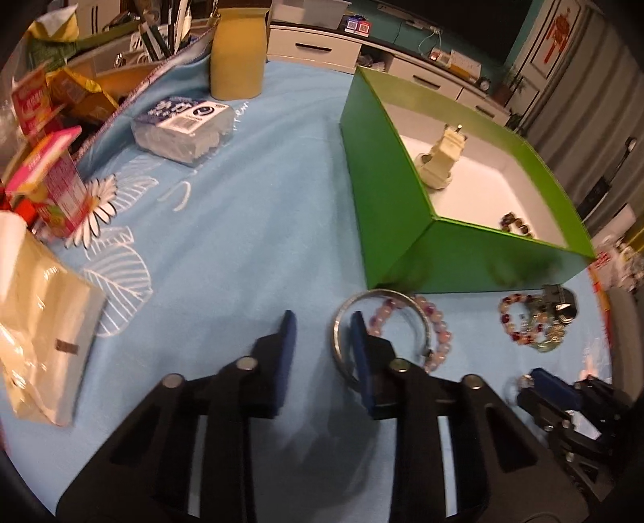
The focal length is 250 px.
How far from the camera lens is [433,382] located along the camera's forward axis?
0.070 meters

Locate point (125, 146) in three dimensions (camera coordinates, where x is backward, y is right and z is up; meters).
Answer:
(-0.165, -0.190, 0.105)

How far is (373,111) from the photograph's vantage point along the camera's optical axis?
14.8 cm

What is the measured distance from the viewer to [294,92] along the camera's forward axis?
10.69 inches

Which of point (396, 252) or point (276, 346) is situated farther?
point (396, 252)

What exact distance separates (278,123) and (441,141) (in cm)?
15.5

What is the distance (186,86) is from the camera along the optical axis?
0.624ft

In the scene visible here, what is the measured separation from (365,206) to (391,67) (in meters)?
1.746

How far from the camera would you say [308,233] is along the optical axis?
0.521ft

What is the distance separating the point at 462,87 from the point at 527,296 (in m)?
1.950

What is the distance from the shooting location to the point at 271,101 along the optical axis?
0.807 ft

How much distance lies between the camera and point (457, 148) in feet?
0.559

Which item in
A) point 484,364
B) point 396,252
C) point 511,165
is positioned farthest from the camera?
point 511,165

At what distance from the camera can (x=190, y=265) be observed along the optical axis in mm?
129

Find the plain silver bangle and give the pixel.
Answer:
[342, 329]

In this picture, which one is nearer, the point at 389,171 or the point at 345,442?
the point at 345,442

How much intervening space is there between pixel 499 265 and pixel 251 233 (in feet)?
0.517

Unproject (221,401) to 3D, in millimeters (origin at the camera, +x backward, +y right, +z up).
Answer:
(-60, -30, -44)
